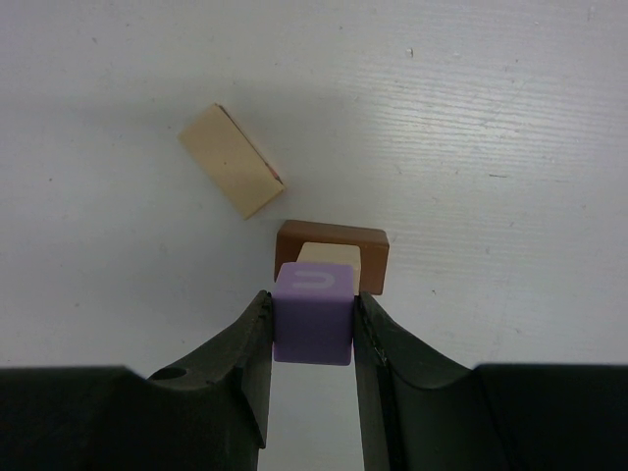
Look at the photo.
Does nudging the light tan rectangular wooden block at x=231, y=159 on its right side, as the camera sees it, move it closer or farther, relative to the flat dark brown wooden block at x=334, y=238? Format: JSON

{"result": "farther"}

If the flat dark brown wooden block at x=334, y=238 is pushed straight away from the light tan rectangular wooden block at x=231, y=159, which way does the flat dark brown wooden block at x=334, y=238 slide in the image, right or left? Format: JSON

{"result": "right"}

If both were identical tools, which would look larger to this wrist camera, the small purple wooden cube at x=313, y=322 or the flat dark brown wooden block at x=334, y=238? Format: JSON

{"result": "the small purple wooden cube"}

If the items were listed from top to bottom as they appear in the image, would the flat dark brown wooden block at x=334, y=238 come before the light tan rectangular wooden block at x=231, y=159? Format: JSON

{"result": "no"}

